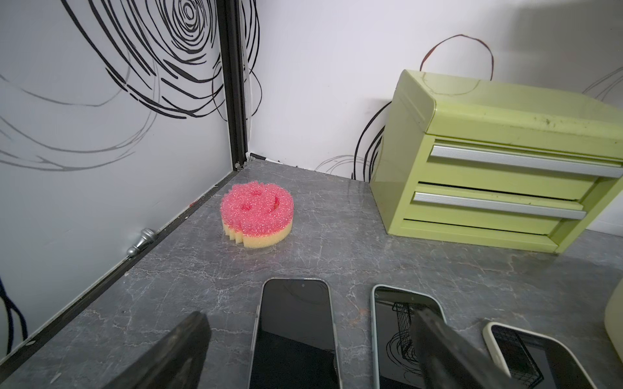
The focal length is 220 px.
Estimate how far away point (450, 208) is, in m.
0.32
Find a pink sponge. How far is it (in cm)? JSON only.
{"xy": [256, 206], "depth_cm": 29.7}
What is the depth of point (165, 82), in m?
0.32
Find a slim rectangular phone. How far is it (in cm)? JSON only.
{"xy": [295, 345], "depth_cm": 19.4}
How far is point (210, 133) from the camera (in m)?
0.44
